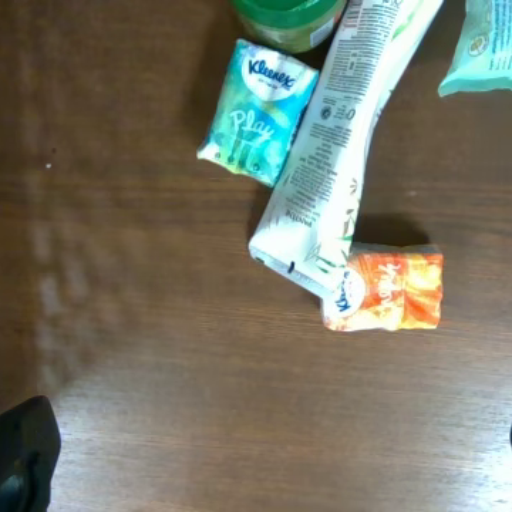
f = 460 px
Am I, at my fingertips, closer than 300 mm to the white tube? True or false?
true
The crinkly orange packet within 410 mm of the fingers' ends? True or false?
true
